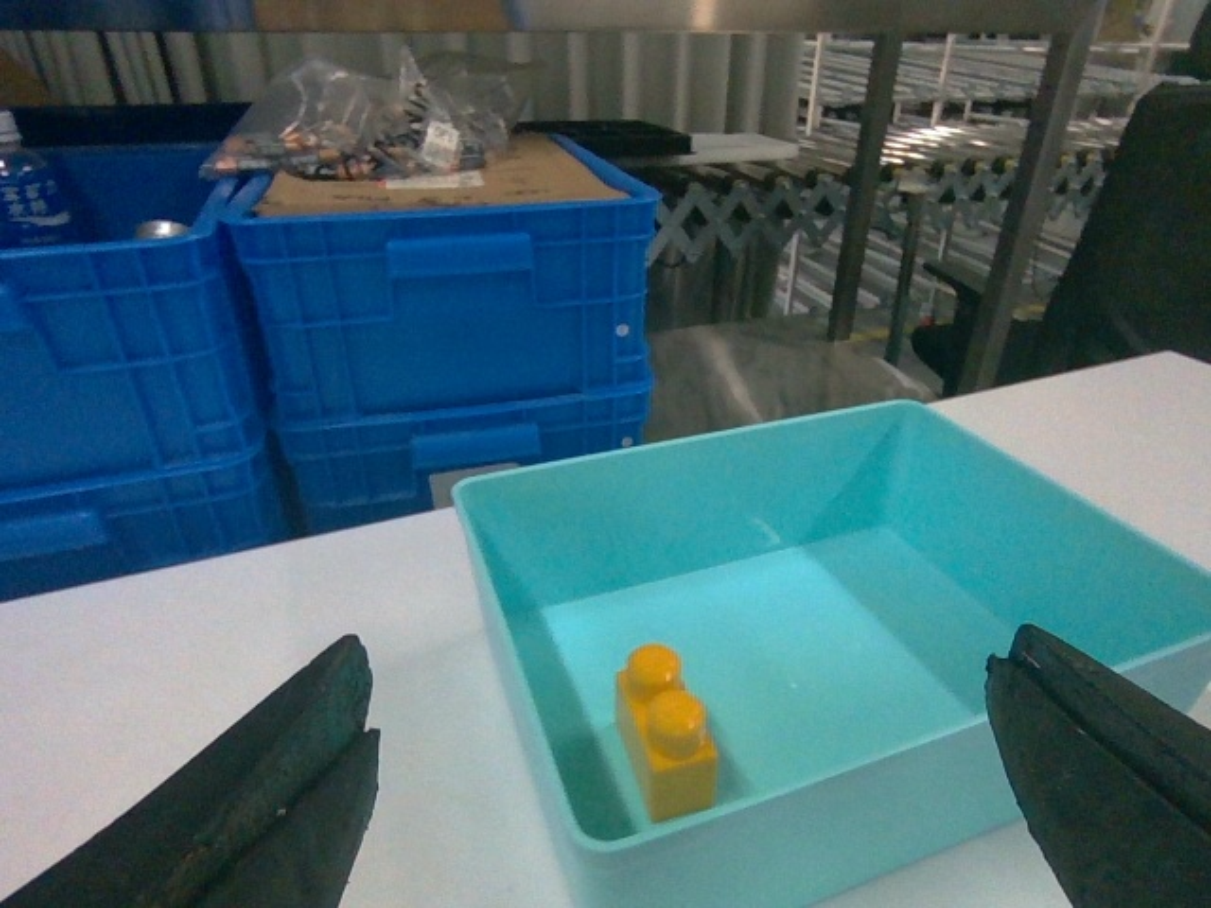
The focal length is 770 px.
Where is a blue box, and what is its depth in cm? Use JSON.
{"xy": [451, 307], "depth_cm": 58.5}
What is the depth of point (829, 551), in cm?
53.0
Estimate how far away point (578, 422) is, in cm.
66.0
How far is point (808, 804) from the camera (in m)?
0.260
